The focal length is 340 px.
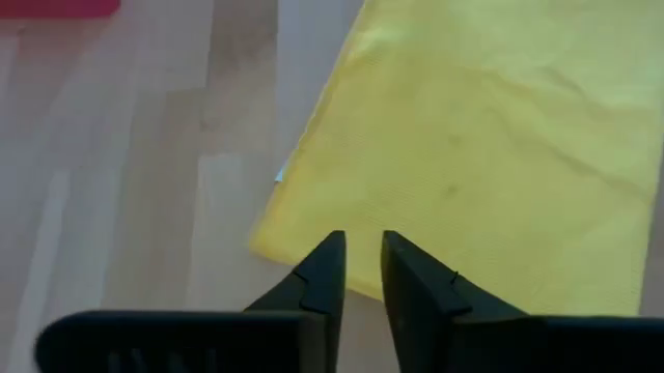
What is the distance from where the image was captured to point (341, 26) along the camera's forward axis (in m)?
0.233

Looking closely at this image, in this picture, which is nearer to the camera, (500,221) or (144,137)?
(500,221)

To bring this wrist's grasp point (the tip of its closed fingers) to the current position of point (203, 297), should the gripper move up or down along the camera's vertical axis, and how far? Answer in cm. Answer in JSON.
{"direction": "down", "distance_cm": 4.0}

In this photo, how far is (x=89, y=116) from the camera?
0.221m

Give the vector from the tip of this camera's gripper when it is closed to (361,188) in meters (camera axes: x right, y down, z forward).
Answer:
(0.005, -0.020, 0.087)

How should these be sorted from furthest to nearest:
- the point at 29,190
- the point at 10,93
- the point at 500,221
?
the point at 10,93, the point at 29,190, the point at 500,221

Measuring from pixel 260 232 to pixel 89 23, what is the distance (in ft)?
0.686

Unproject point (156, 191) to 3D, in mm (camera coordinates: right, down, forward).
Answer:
(-108, 1, 202)

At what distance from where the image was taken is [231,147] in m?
0.209

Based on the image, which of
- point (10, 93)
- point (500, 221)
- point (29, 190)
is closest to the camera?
point (500, 221)

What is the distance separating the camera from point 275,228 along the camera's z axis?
192mm

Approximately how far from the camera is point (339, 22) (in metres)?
0.234

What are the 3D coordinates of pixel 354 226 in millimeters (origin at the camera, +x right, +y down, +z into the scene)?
(11, 21, 190)

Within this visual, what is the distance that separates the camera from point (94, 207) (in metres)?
0.201

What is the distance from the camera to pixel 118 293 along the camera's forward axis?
185 mm

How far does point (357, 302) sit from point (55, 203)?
0.628ft

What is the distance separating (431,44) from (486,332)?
0.219 metres

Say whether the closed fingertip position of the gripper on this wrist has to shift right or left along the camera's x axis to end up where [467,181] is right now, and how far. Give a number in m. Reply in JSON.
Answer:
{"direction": "right", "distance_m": 0.066}

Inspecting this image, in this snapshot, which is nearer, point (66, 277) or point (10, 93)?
point (66, 277)

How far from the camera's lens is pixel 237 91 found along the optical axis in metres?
0.221

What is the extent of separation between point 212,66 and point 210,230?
0.373 feet

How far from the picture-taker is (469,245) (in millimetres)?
183

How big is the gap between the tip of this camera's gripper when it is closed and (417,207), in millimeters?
90

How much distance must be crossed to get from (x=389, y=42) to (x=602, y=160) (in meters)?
0.148

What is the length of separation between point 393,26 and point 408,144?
0.090m

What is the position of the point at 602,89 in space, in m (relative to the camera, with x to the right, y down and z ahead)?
(0.167, -0.063, 0.208)
